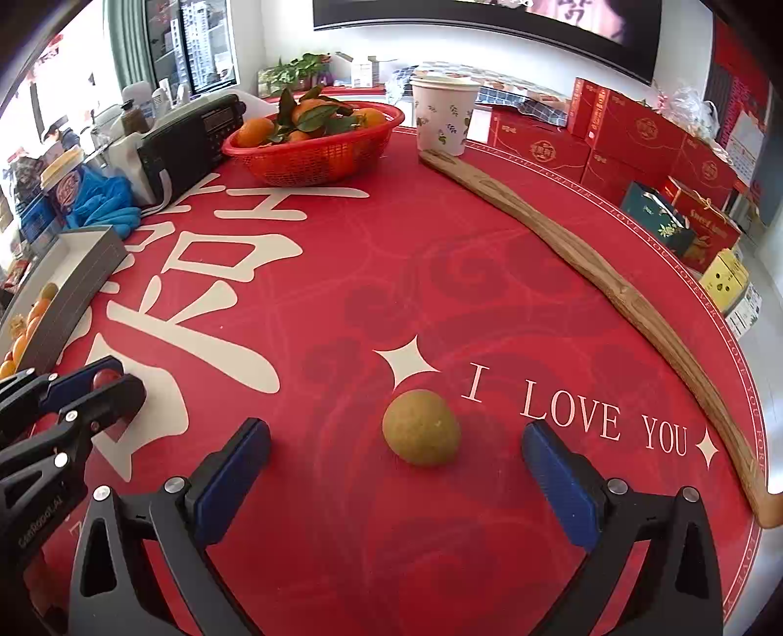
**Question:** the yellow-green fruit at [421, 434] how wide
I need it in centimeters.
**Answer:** 2.5

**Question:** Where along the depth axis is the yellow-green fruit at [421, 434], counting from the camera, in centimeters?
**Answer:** 9.5

